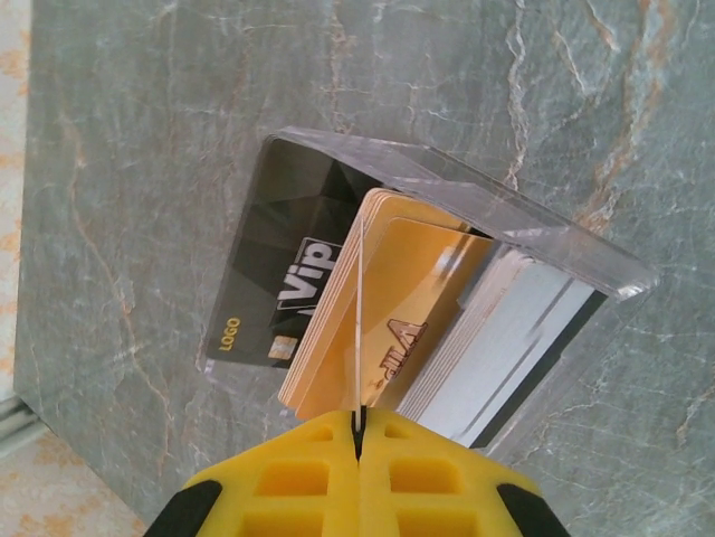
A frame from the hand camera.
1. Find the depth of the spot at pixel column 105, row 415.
approx. 13.5 in
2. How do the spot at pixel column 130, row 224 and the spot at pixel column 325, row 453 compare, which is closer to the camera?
the spot at pixel column 325, row 453
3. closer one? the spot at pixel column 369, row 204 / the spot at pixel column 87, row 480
the spot at pixel column 369, row 204
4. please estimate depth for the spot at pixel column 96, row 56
approx. 9.3 in
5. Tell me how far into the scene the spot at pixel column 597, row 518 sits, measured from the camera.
approx. 7.1 in
